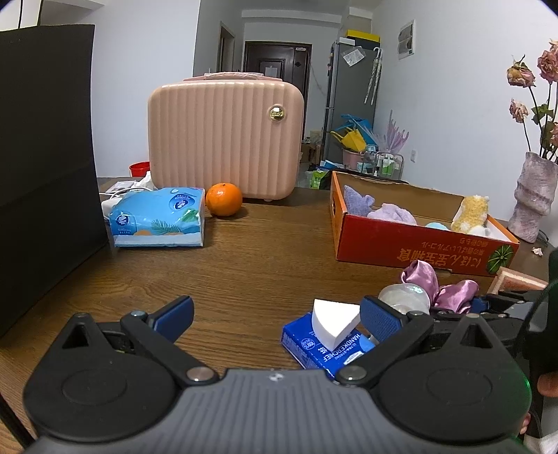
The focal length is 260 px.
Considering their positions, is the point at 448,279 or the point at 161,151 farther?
the point at 161,151

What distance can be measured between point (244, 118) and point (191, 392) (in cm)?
45.8

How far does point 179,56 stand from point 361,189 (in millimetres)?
2620

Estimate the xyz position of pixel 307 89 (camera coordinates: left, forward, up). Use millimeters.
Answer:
(-530, 4184, 2596)

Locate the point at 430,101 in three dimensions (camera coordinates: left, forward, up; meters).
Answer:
(-1.064, 1.417, 0.919)

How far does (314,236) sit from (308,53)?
4.708m

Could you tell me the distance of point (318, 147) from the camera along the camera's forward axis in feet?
13.141

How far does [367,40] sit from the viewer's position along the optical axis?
92.15 inches

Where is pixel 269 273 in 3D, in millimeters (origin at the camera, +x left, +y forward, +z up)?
(10, 319, -49)

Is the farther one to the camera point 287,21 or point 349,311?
point 287,21

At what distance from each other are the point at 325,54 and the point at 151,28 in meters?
3.080

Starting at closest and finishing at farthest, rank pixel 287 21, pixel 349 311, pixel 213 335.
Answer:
pixel 349 311 → pixel 213 335 → pixel 287 21

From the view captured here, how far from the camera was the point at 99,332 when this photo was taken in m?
0.071

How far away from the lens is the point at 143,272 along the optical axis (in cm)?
29.6

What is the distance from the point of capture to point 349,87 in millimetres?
2581

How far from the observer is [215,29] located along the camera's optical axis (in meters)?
2.430

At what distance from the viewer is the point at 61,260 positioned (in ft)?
0.825

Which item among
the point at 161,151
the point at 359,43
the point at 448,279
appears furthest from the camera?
the point at 359,43

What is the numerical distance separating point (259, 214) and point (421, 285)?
311mm

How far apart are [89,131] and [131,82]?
283.8 cm

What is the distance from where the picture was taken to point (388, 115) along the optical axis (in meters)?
2.264

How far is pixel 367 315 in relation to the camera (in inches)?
5.02

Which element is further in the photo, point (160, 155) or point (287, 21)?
point (287, 21)
